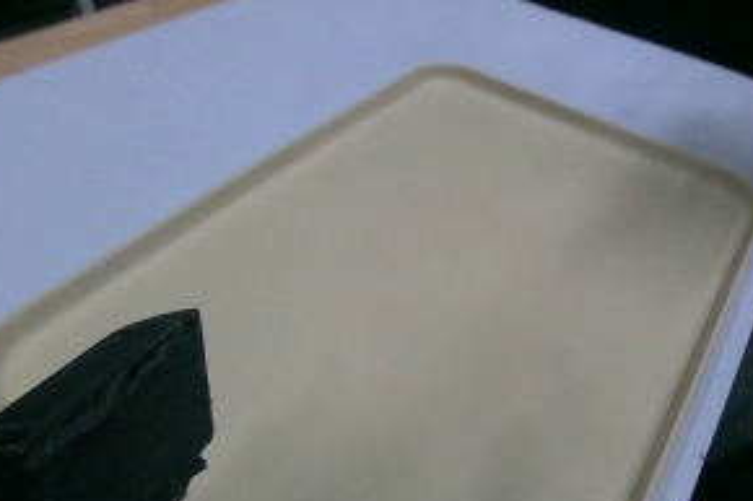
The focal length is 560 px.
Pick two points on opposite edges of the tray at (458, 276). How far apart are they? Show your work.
True span: about 26.7 cm
Edge pixels: (123, 252), (657, 469)
Apparent span = sqrt((657 - 123)^2 + (469 - 252)^2) = 576 px
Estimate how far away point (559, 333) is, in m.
0.281
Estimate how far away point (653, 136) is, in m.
0.417
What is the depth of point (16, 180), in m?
0.319
